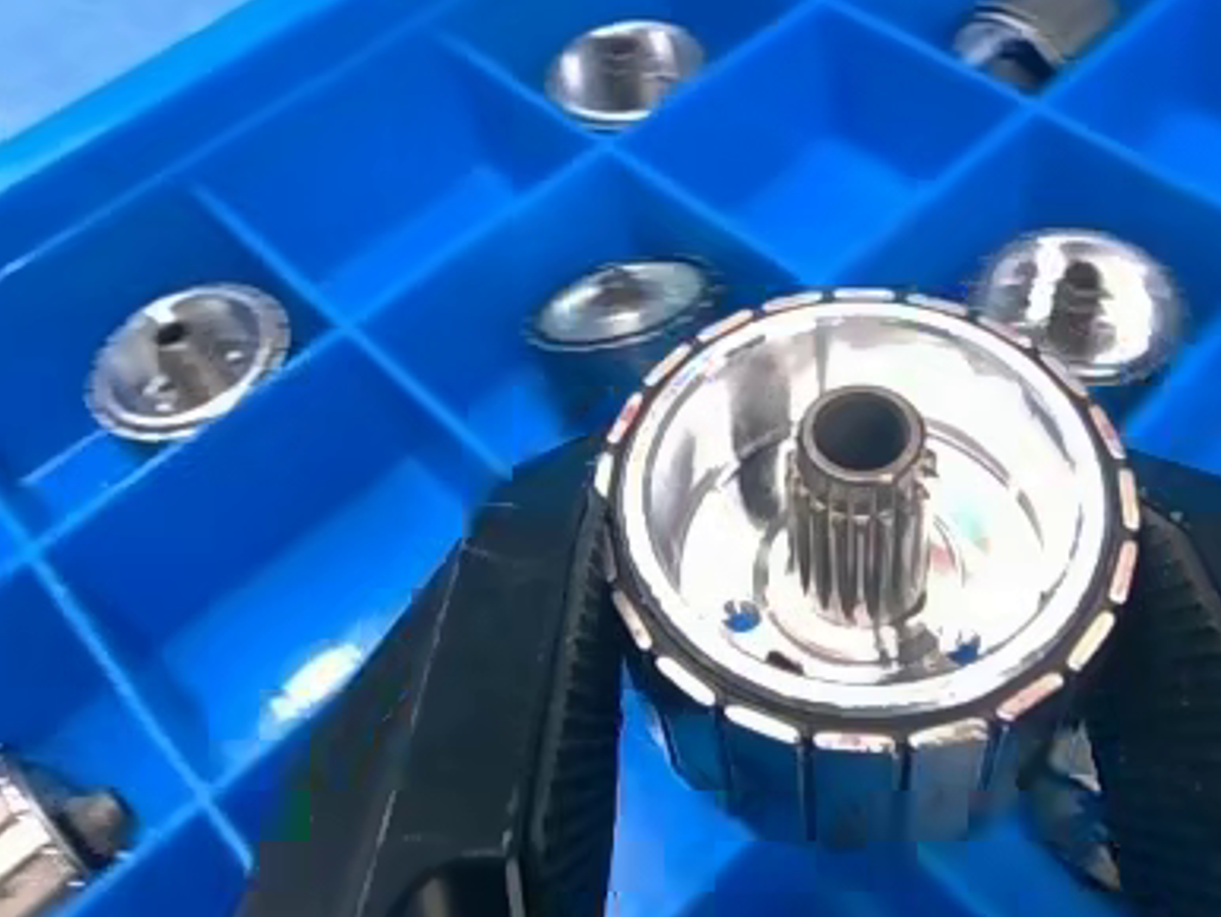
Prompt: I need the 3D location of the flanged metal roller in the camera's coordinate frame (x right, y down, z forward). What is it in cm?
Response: 1.2, 1.1, 8.0

